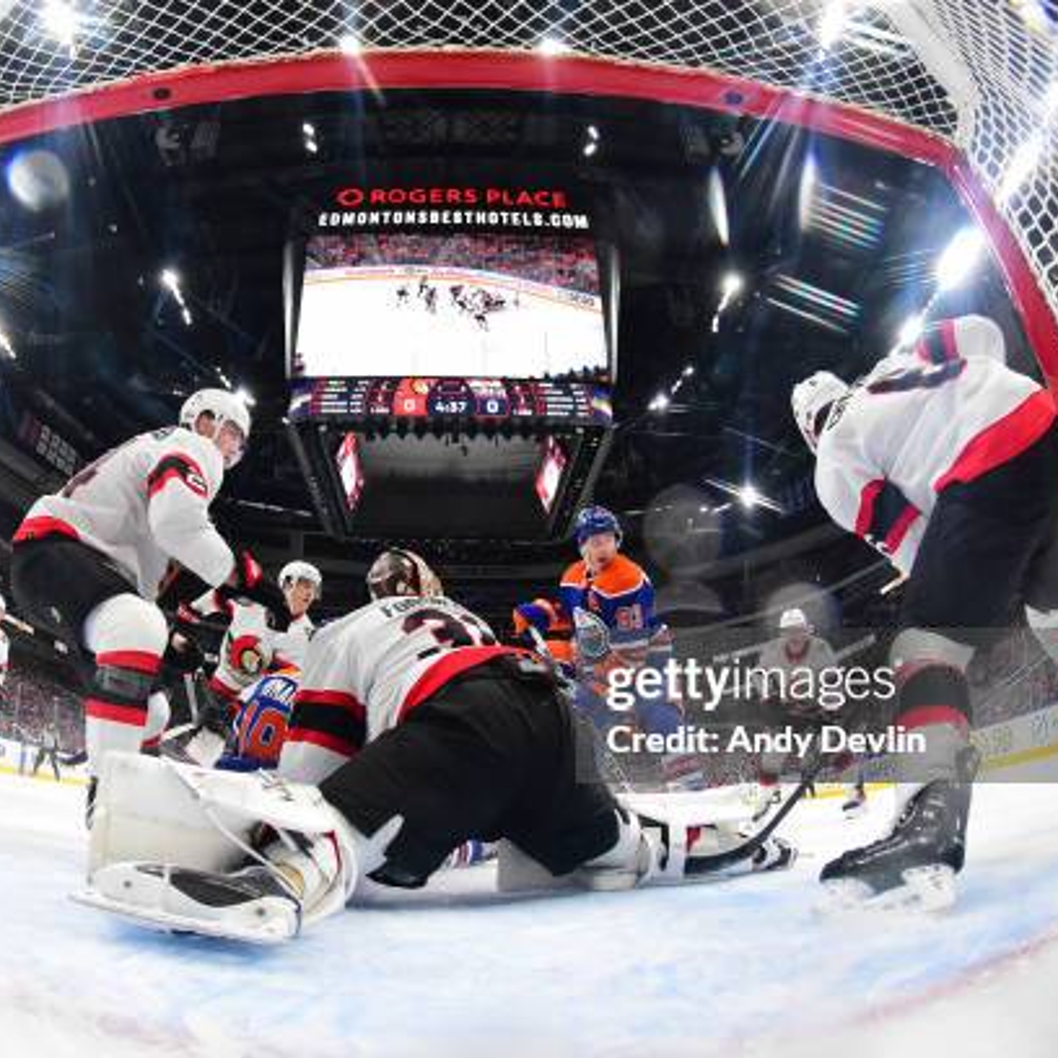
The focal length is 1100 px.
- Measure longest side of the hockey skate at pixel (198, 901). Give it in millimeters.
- 313 millimeters.
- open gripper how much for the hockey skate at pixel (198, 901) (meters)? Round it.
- 0.09 meters.
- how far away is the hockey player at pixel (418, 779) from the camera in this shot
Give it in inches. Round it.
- 71 inches.
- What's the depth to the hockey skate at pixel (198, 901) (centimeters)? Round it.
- 156 centimeters.
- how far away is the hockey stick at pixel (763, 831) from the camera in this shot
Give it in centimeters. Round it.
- 232 centimeters.
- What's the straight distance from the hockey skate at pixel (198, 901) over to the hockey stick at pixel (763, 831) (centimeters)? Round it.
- 128 centimeters.
